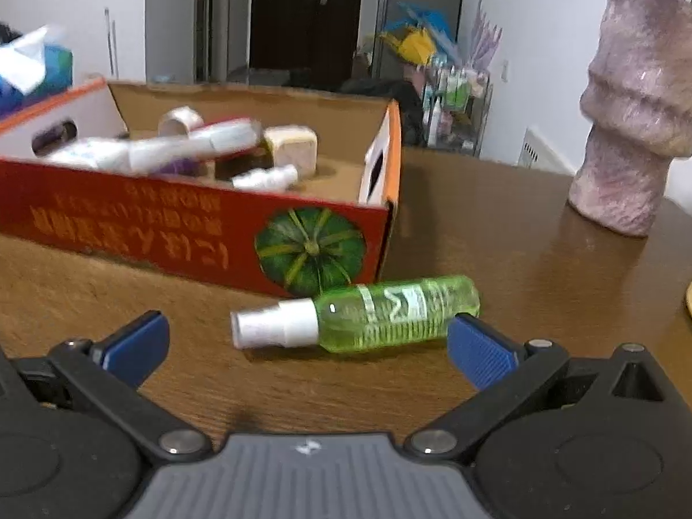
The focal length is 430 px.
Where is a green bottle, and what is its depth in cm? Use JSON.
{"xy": [387, 315], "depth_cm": 20.5}
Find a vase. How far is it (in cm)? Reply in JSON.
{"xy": [643, 99], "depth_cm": 28.6}
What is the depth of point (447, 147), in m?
1.910
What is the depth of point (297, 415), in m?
0.179
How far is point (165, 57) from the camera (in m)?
2.794
